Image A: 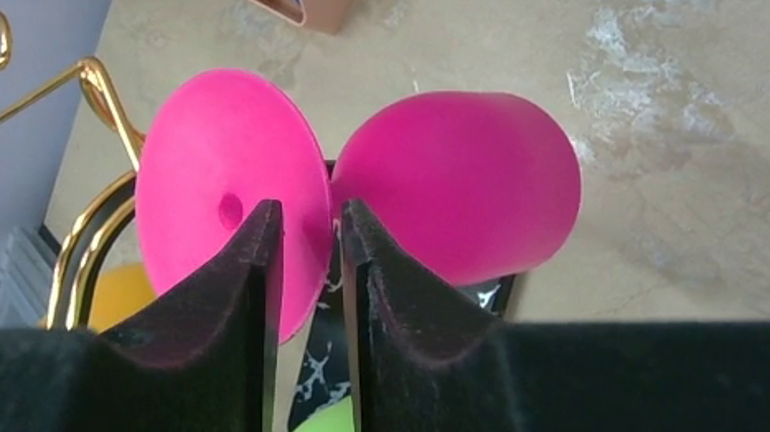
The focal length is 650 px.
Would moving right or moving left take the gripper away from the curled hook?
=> right
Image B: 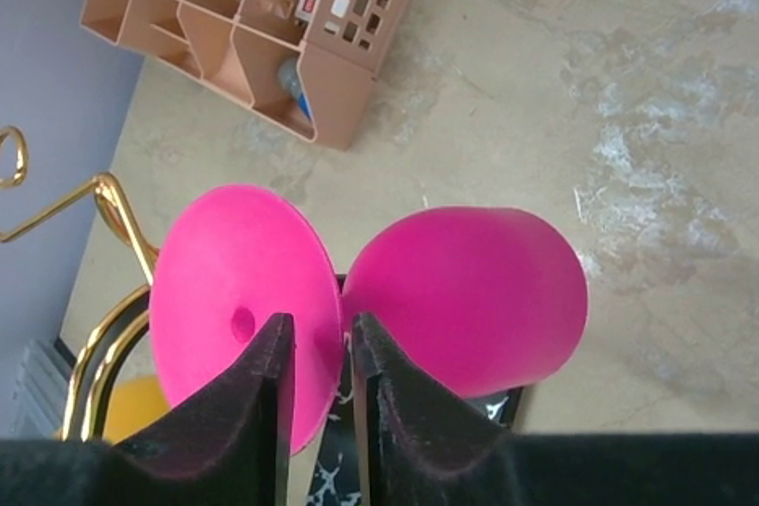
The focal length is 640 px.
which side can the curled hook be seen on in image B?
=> left
